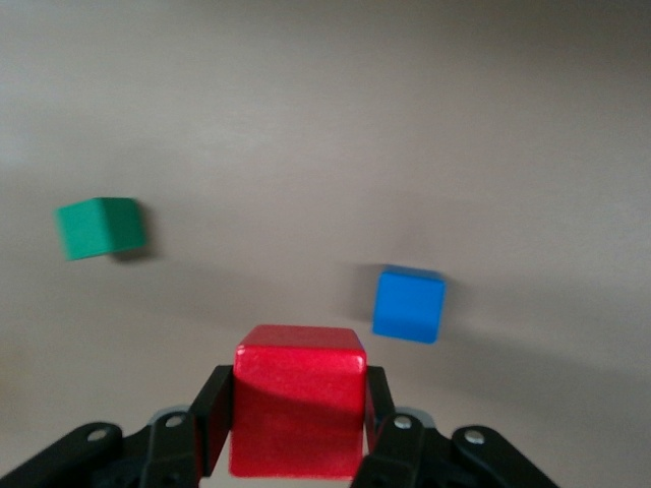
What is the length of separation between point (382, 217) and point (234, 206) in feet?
0.453

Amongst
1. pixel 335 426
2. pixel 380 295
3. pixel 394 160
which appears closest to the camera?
pixel 335 426

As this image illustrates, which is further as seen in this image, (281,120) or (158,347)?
(158,347)

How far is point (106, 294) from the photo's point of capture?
40.6 cm

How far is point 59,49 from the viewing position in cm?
39.1

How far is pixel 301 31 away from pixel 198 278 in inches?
9.66

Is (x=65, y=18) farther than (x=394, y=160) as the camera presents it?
Yes

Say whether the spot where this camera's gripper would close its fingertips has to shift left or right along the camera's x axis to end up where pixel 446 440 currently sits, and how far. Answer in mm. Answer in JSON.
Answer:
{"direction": "right", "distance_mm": 45}

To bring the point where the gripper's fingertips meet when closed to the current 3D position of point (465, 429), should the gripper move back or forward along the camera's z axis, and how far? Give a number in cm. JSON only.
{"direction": "back", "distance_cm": 5.3}

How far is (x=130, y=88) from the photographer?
1.242 ft

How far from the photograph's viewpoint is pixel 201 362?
1.281 ft

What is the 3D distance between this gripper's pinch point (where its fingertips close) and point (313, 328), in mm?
30

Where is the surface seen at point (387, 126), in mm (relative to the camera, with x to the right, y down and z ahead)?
(50, -101, 334)

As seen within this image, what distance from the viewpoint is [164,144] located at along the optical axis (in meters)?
0.377

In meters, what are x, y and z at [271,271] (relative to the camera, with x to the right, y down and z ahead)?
(-0.053, 0.025, 0.367)

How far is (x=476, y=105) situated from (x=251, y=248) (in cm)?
23.0

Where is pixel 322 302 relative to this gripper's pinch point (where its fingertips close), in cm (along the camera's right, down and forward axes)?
(0.6, -0.8, 19.5)

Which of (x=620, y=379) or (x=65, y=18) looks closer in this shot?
(x=620, y=379)

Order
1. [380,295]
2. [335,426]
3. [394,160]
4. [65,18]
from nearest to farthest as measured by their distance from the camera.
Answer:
[335,426] < [380,295] < [394,160] < [65,18]

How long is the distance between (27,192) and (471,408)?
1.610 feet

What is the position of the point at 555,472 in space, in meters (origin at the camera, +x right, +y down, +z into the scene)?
(0.194, 0.194, 0.333)

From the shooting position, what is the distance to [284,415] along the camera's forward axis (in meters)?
0.147

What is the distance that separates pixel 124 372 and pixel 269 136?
0.287 m

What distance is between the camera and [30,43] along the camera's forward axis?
15.63 inches

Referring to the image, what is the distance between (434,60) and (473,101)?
0.152 ft

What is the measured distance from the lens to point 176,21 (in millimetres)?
364

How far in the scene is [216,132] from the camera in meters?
0.365
